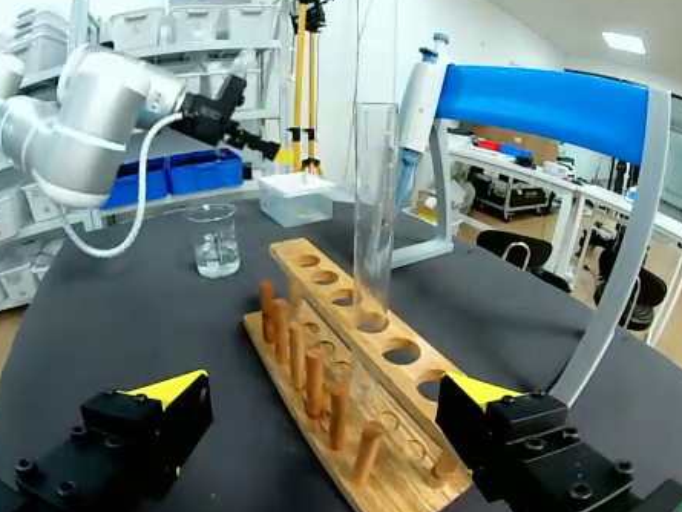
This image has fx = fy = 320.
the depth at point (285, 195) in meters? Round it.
0.5 metres

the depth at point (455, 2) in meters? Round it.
2.5 metres

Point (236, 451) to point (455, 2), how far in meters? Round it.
3.9 metres

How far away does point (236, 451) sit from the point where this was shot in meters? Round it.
0.2 metres

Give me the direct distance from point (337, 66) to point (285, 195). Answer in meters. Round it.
2.2 metres

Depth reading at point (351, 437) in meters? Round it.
0.2 metres

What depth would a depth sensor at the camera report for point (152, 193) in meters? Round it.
1.5 metres

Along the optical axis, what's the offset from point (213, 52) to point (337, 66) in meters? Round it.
0.8 metres

